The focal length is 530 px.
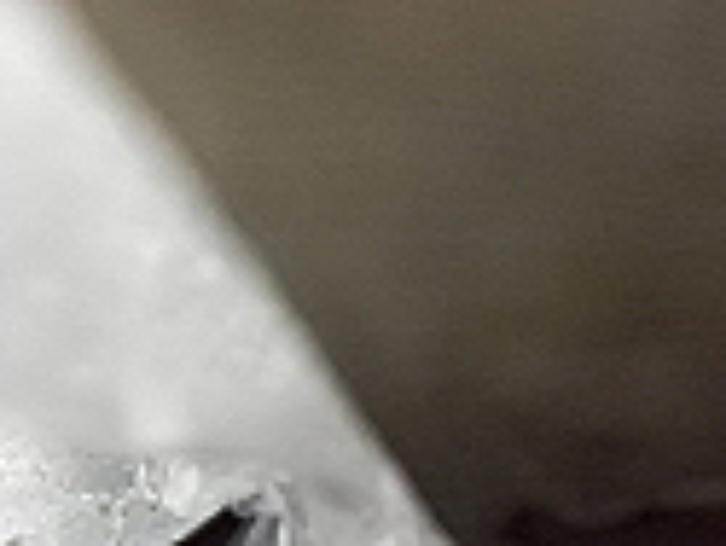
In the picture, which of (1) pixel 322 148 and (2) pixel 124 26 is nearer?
(1) pixel 322 148

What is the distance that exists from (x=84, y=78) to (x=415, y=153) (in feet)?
0.17

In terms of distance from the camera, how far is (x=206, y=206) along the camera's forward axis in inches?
3.22

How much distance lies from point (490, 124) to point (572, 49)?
1.4 centimetres

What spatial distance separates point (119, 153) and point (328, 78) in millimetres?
36

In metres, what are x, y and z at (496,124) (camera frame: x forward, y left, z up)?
(0.068, -0.017, 0.019)

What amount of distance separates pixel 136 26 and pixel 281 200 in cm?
4.5

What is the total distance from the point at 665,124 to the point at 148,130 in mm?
72

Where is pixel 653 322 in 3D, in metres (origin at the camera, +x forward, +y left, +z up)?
(0.077, -0.042, -0.007)

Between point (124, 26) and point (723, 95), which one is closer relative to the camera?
point (723, 95)

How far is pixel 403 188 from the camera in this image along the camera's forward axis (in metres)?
0.07

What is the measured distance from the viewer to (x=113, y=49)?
0.08 meters

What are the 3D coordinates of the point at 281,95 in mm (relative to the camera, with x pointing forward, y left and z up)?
(70, 11, 24)

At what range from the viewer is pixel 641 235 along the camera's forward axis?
0.08m

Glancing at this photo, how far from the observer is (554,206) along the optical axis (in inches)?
2.92

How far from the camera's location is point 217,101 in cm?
7.4

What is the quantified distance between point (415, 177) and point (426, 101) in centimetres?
1.0

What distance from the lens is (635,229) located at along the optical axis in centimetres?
7.5

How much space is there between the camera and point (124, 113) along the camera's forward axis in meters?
0.08

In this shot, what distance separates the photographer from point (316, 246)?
8.0 cm

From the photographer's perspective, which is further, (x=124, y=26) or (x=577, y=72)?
(x=124, y=26)
